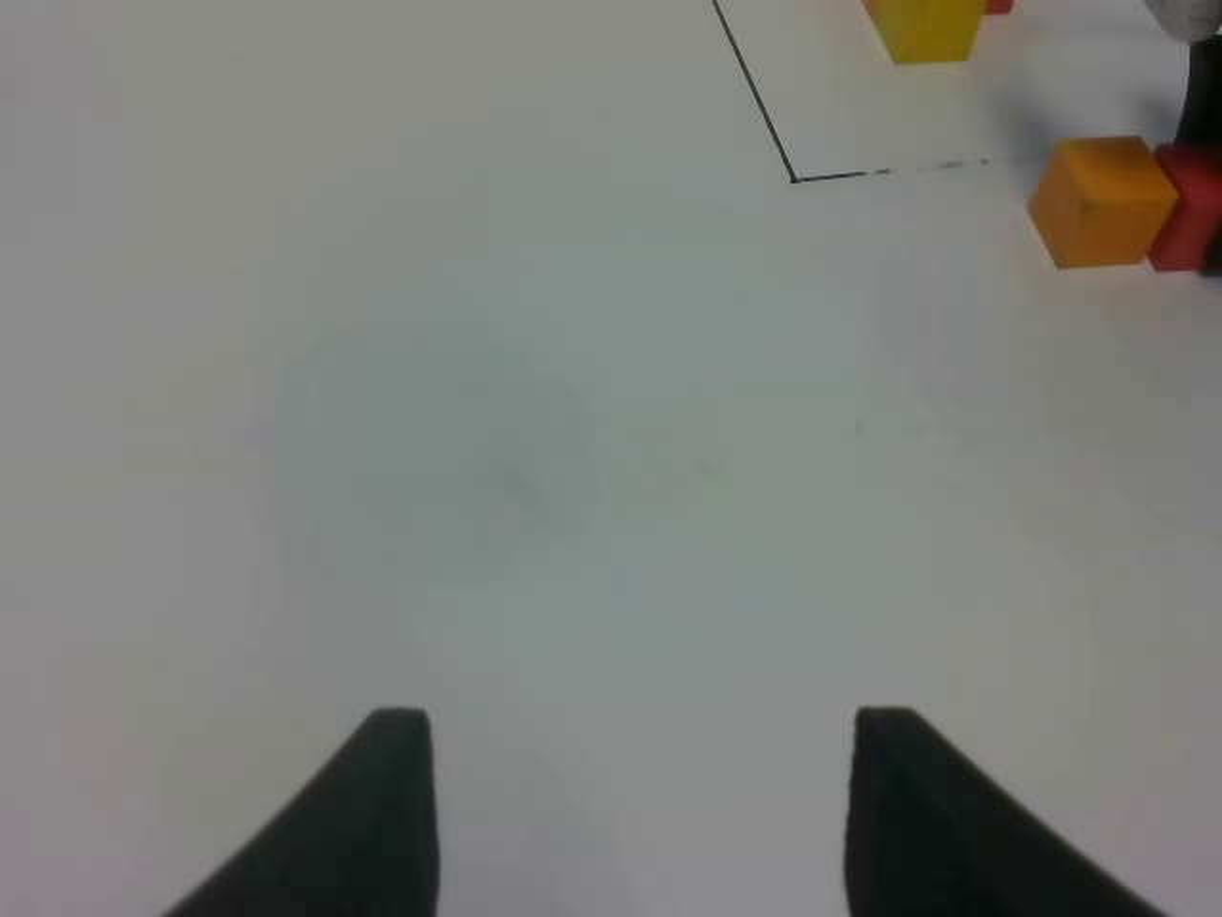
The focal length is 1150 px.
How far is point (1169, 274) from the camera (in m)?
0.53
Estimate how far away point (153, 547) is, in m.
0.41
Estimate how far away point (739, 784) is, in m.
0.37
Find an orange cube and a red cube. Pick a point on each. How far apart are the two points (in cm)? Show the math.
Orange cube: pixel (1102, 201), depth ≈ 49.4 cm
Red cube: pixel (1188, 209), depth ≈ 49.8 cm
Offset across the image ≈ 3.8 cm
Depth offset = 49.8 - 49.4 = 0.4 cm
Distance = √(offset across the image² + depth offset²) = √(3.8² + 0.4²) = 3.8 cm
